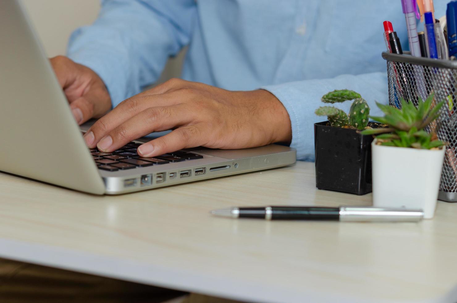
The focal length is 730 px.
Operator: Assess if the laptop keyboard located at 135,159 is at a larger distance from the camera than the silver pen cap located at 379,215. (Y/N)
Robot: Y
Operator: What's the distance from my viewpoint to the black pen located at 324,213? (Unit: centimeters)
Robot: 49
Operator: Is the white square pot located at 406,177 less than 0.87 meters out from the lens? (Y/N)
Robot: Y
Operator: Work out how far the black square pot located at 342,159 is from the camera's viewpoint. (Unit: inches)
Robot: 22
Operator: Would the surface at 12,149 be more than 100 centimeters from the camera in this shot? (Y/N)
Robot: N
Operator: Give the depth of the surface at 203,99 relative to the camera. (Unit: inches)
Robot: 26
